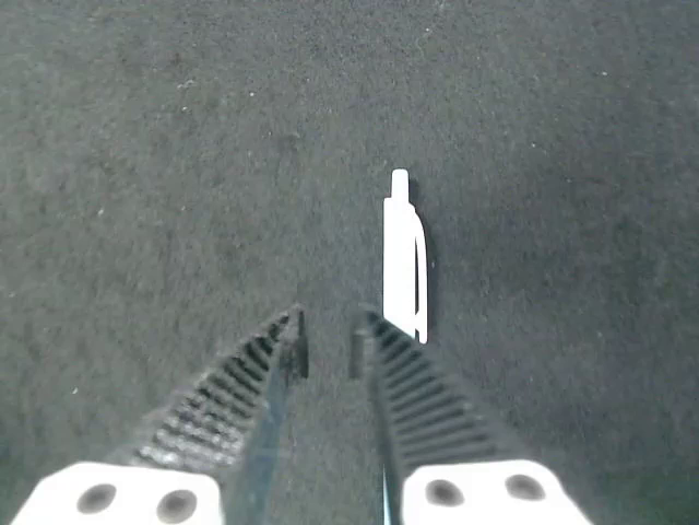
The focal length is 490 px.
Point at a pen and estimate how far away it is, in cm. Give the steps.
Position in the image: (403, 257)
Edge pixels: (383, 255), (425, 255)
Apparent span = 425 − 383 = 42 px
Real span ≈ 1.5 cm
Depth = focal length × real span / apparent span = 490 × 1.5 / 42 = 17.5 cm
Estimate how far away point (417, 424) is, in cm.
9.2
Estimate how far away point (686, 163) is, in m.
0.173
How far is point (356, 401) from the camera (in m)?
0.180
